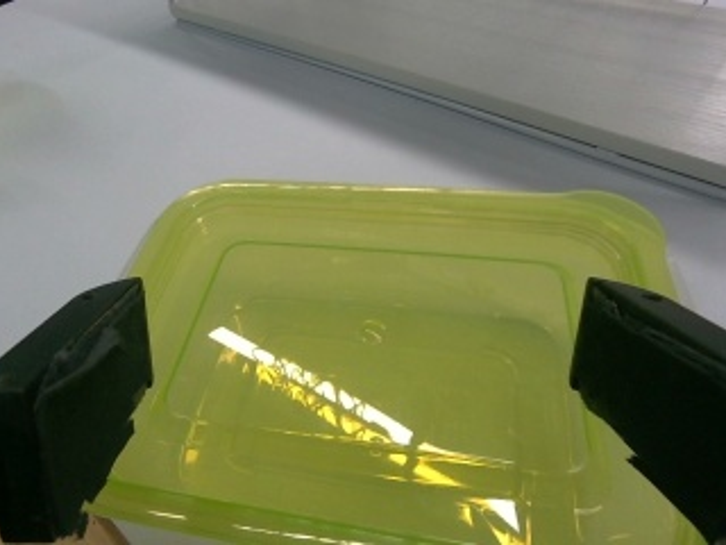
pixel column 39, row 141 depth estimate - 28.6 cm
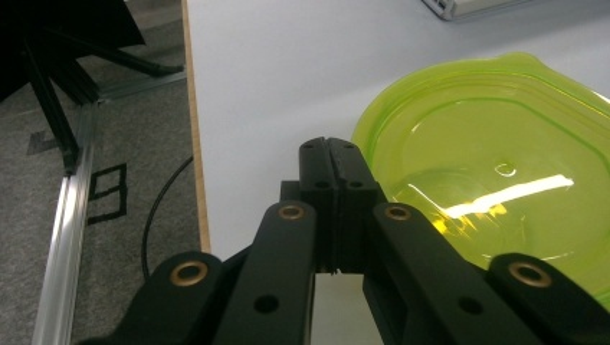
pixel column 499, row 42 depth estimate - 23.1 cm
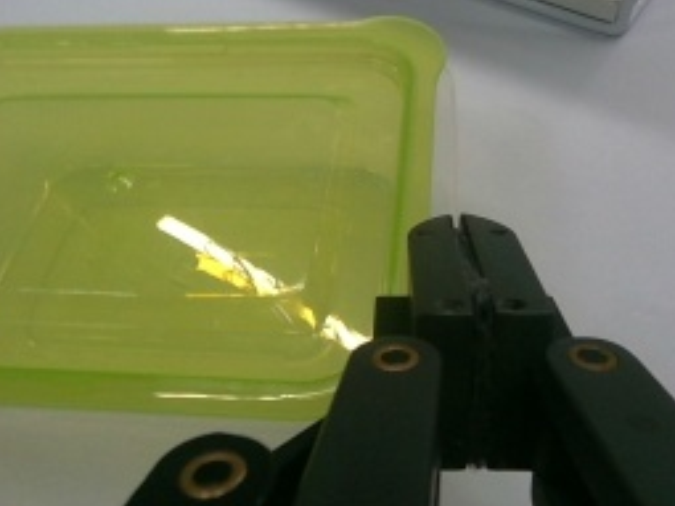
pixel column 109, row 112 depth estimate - 23.2 cm
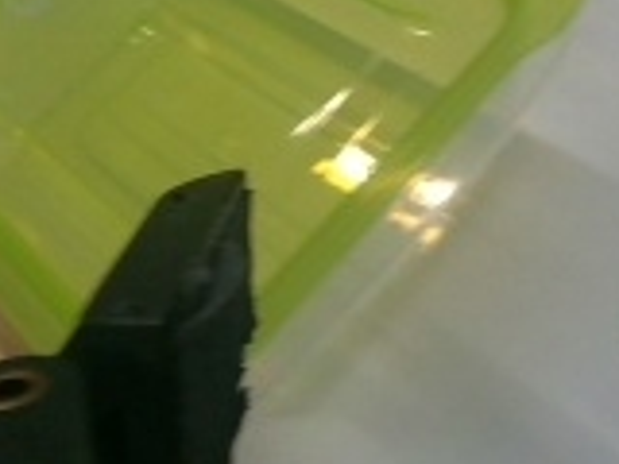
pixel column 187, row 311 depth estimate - 7.5 cm
